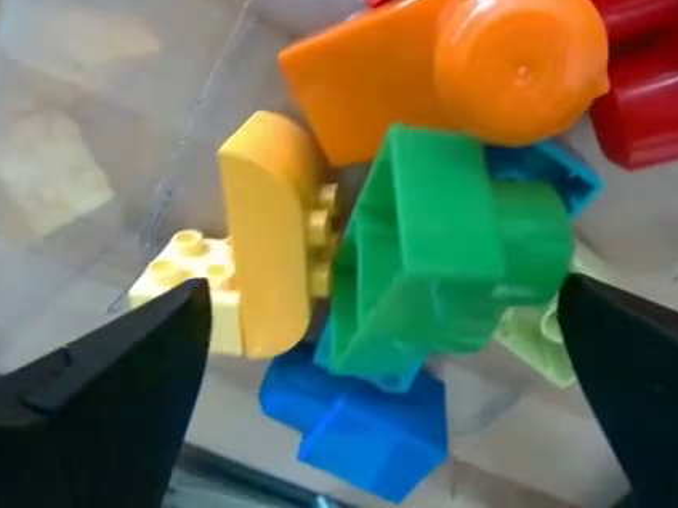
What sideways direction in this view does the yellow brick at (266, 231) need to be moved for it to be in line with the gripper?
Right
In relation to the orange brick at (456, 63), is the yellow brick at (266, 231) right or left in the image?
Left
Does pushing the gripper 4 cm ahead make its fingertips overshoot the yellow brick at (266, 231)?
Yes
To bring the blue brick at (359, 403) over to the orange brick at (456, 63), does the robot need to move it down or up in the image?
Up
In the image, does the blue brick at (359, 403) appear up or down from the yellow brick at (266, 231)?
Down
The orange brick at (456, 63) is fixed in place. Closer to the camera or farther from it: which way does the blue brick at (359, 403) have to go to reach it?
Closer
